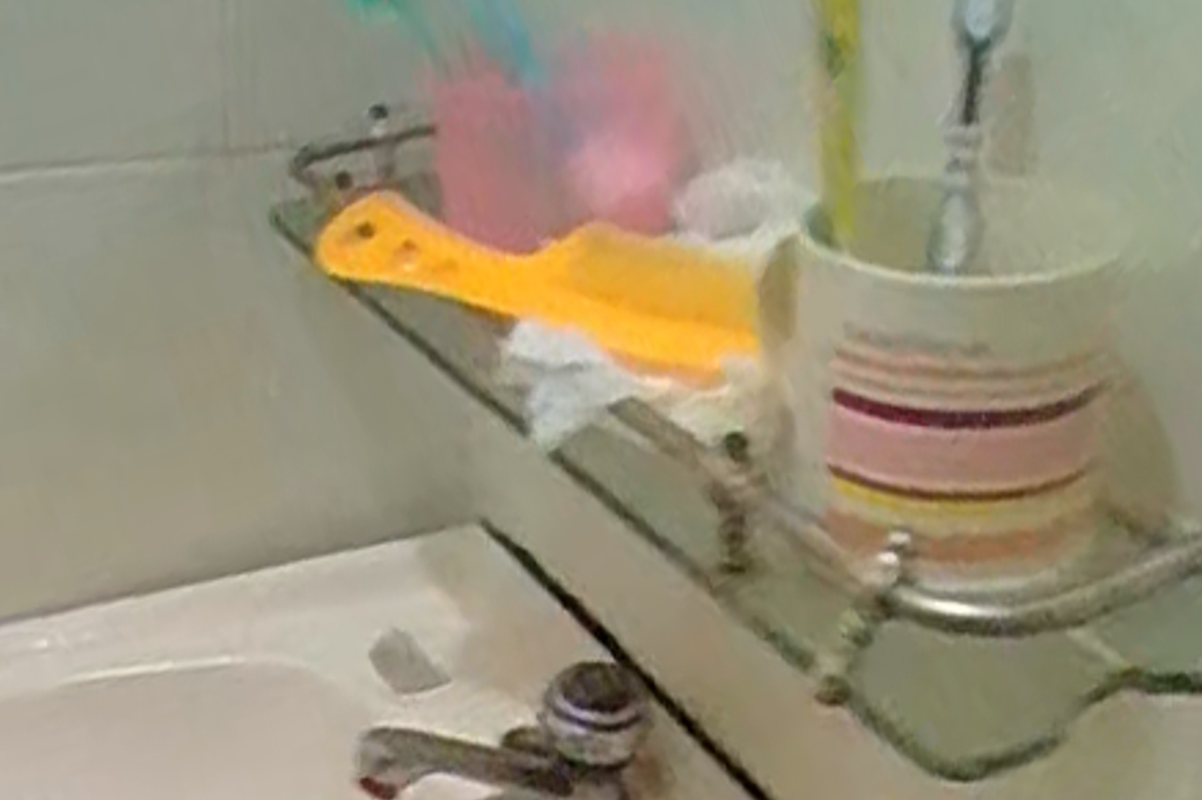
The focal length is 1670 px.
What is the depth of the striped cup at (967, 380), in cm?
43.8
